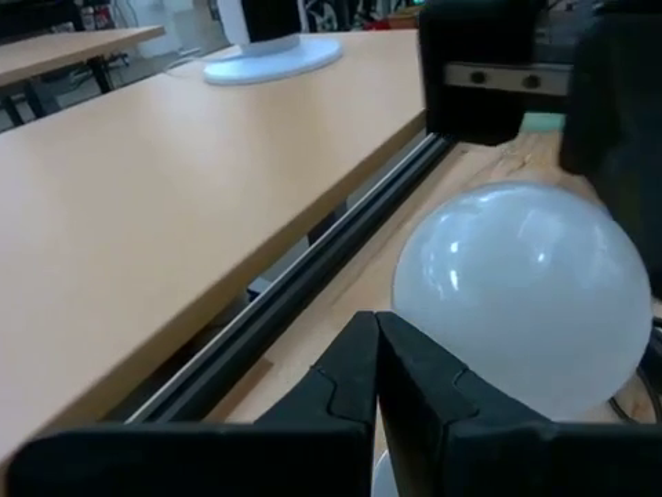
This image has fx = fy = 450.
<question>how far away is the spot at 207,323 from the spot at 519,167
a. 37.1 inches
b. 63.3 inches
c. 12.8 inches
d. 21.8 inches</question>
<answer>c.</answer>
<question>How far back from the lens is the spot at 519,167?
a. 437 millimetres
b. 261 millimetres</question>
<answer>a.</answer>
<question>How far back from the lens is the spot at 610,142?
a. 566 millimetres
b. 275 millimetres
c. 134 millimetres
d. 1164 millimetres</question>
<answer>c.</answer>
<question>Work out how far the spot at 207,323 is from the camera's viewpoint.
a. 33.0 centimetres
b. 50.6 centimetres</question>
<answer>a.</answer>
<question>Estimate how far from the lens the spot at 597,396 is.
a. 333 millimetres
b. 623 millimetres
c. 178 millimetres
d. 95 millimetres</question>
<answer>d.</answer>
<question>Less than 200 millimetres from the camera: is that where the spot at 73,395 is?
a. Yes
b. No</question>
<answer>b.</answer>
